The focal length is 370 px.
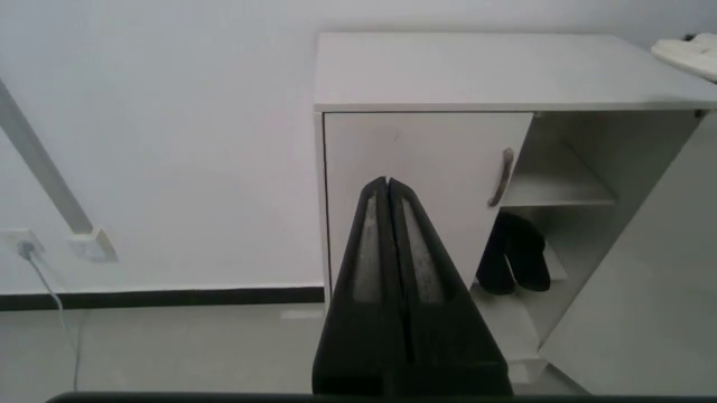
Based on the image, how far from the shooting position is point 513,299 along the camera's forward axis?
892 millimetres

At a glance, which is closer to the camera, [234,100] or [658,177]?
[658,177]

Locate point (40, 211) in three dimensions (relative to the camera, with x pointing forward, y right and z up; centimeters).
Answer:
(76.2, -66.3, -0.7)

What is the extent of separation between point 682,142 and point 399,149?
371 mm

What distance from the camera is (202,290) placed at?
0.95m

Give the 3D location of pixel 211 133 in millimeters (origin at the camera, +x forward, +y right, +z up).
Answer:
(666, -265, 135)

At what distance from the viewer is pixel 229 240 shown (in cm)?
84.6

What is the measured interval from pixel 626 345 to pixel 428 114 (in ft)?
1.88

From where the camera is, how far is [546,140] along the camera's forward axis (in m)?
0.69

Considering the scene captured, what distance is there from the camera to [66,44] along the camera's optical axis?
1.833 ft

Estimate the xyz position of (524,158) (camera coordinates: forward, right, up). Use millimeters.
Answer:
(641, 297, 87)

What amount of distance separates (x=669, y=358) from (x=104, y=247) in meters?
1.11

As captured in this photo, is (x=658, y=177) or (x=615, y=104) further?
(x=658, y=177)

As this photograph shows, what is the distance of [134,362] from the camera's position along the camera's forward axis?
89.0 centimetres

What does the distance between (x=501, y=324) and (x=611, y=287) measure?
0.30 m

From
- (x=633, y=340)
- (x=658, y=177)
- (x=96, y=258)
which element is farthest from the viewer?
(x=96, y=258)

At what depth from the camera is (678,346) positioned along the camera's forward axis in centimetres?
56.0

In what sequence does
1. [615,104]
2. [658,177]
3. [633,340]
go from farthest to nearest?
[633,340], [658,177], [615,104]

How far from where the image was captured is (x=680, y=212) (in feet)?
1.58

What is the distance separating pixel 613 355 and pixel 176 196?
892 millimetres

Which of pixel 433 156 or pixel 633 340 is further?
pixel 633 340

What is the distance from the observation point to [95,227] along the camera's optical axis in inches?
31.33

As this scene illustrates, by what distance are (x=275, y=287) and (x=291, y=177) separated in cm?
36.3
